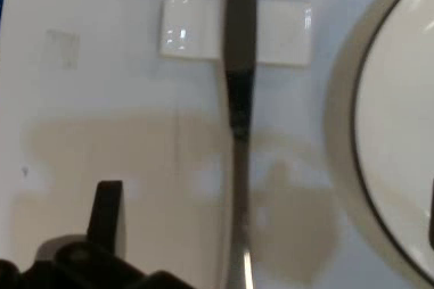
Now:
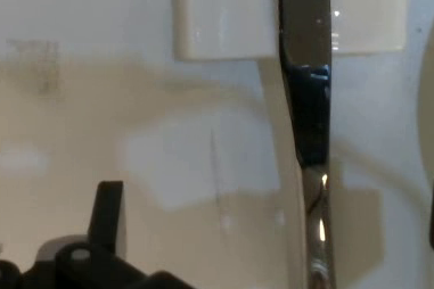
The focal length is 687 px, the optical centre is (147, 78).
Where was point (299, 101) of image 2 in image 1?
[232, 93]
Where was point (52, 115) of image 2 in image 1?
[70, 85]
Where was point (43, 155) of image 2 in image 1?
[61, 112]
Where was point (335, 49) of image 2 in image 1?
[259, 59]
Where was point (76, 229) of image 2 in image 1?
[77, 166]
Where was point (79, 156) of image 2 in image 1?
[84, 116]
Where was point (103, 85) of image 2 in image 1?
[106, 69]
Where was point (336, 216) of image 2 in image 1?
[257, 182]
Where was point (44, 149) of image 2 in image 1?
[62, 108]
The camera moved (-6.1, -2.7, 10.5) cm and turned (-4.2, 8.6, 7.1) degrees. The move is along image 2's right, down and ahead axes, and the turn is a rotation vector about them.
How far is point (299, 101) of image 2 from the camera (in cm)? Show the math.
Match in image 1: (232, 93)
Lens distortion: small
Without the rotation = (232, 93) rotated by (4.2, -8.6, -7.1) degrees = (127, 39)
Parallax in x = 127 − 299 = -172 px
Pixels from centre = 127 − 147 = -20 px
Depth = (focal length × move right − pixels from centre × move ahead) / parallax = (687 × (-6.1) − (-20) × 10.5) / (-172) = (-4190.7 − (-210)) / (-172) = -3980.7 / (-172) = 23.1 cm
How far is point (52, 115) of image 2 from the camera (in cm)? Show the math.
Match in image 1: (70, 85)
Lens distortion: small
Without the rotation = (70, 85) rotated by (4.2, -8.6, -7.1) degrees = (-39, 50)
Parallax in x = -39 − 52 = -91 px
Pixels from centre = -39 − 147 = -186 px
Depth = (focal length × move right − pixels from centre × move ahead) / parallax = (687 × (-6.1) − (-186) × 10.5) / (-91) = (-4190.7 − (-1953)) / (-91) = -2237.7 / (-91) = 24.6 cm
